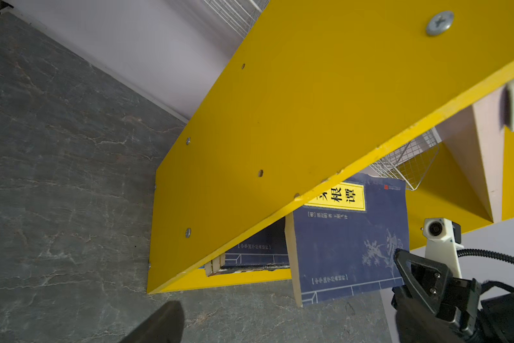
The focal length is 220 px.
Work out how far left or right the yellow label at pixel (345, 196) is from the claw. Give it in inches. Roughly 2.8 in to the right for the yellow label at pixel (345, 196).
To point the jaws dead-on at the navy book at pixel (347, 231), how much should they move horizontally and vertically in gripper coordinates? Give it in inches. The alignment correction needed for the navy book at pixel (347, 231) in gripper coordinates is 2.8 in to the right and 2.3 in down.
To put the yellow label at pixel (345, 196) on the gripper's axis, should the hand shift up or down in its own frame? In the gripper frame, the vertical direction toward the yellow label at pixel (345, 196) is down.
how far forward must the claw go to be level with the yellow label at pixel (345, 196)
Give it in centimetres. About 16.0 cm, forward only.
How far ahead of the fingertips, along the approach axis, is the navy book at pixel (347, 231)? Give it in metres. That'd be 0.136 m.
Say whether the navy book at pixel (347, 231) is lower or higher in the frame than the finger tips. The navy book at pixel (347, 231) is higher in the frame.
